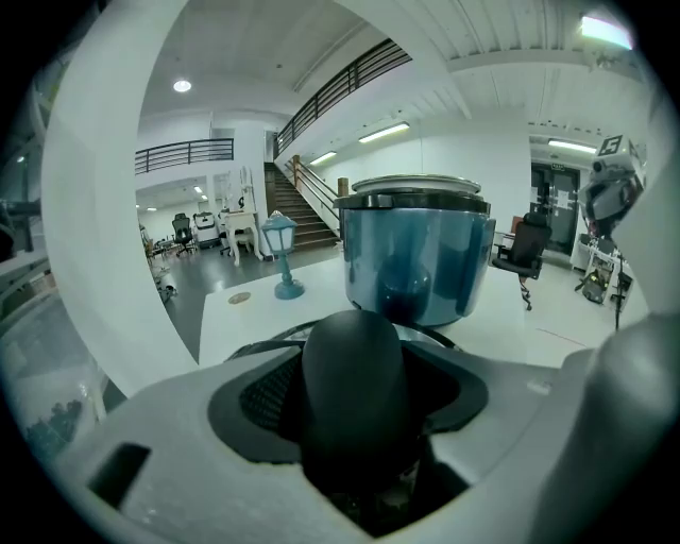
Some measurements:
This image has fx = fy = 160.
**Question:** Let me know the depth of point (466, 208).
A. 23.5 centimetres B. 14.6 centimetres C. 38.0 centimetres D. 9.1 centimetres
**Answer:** B. 14.6 centimetres

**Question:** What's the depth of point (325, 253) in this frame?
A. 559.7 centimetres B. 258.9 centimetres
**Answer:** B. 258.9 centimetres

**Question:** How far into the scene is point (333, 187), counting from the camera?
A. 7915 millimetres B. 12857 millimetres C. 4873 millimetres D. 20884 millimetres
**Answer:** C. 4873 millimetres

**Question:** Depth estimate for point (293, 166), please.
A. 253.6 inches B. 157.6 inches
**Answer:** B. 157.6 inches

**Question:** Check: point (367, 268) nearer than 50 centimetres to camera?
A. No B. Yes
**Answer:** B. Yes

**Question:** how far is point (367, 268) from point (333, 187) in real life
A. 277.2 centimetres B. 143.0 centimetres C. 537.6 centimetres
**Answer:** C. 537.6 centimetres

